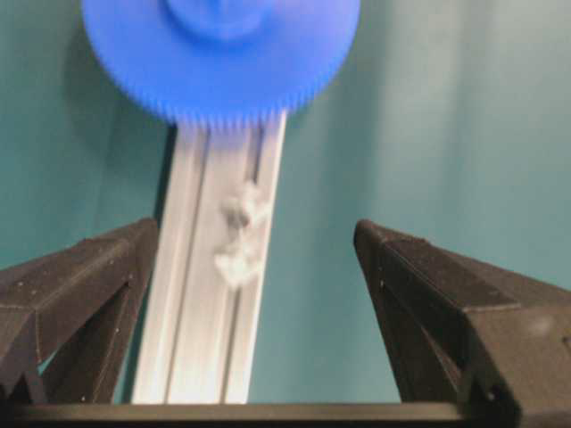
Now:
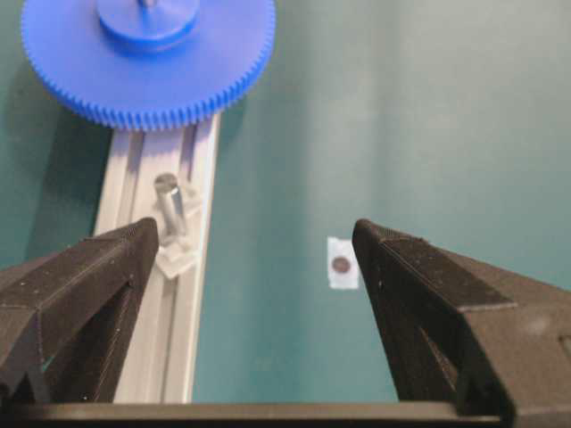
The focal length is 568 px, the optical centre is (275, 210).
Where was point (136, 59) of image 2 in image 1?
[205, 51]
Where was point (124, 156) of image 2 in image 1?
[190, 150]
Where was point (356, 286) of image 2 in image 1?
hidden
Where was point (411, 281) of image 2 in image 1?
on the gripper
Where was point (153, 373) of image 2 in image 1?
[214, 375]
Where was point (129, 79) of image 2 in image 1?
[198, 76]
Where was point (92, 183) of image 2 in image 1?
[155, 166]
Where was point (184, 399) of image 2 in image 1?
[243, 401]
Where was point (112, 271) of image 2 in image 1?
on the gripper
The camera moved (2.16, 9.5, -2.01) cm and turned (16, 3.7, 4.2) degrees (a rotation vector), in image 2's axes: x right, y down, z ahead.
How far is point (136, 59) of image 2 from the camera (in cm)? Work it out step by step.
Same point in image 1: (205, 51)
Lens distortion: small
Without the rotation = (205, 51) rotated by (-16, -3.7, -4.2) degrees = (165, 219)
Parallax in y = 219 - 59 = 160 px
Pixels from centre = 219 - 210 = 9 px
Depth = (focal length * move down - pixels from centre * move ahead) / parallax = (568 * 9.5 - 9 * (-2.01)) / 160 = (5396 - (-18.09)) / 160 = 5414.09 / 160 = 33.8 cm
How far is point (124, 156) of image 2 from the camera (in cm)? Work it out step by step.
Same point in image 1: (190, 150)
Lens distortion: small
Without the rotation = (190, 150) rotated by (-16, -3.7, -4.2) degrees = (152, 318)
Parallax in y = 318 - 156 = 162 px
Pixels from centre = 318 - 210 = 108 px
Depth = (focal length * move down - pixels from centre * move ahead) / parallax = (568 * 9.5 - 108 * (-2.01)) / 162 = (5396 - (-217.08)) / 162 = 5613.08 / 162 = 34.6 cm
